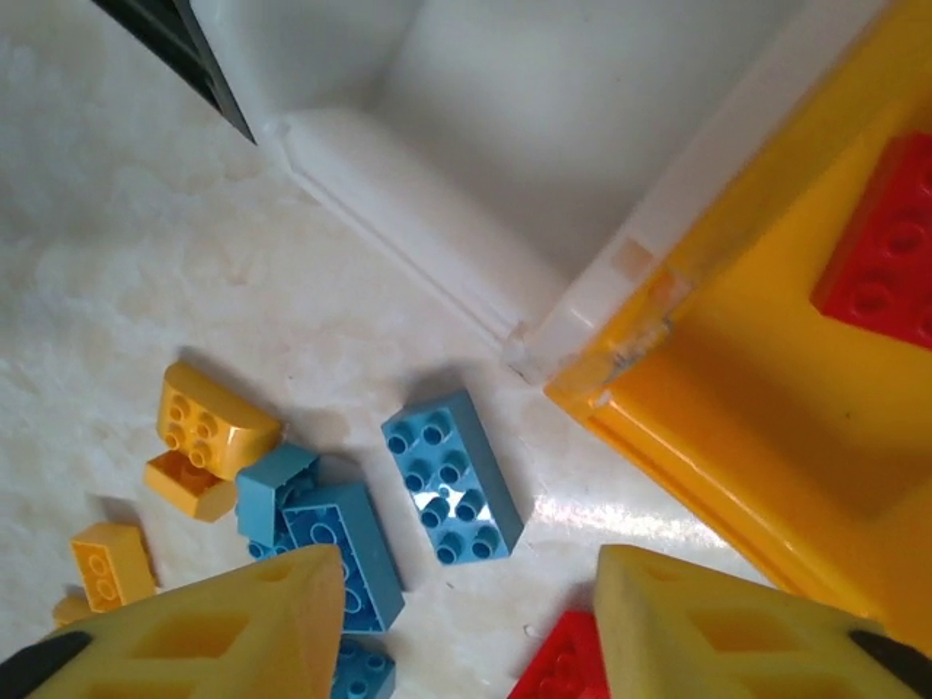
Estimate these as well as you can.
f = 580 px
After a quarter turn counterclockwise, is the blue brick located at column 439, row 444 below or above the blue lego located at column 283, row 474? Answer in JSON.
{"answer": "above"}
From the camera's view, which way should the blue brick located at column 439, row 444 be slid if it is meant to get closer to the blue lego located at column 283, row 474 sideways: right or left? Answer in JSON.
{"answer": "left"}
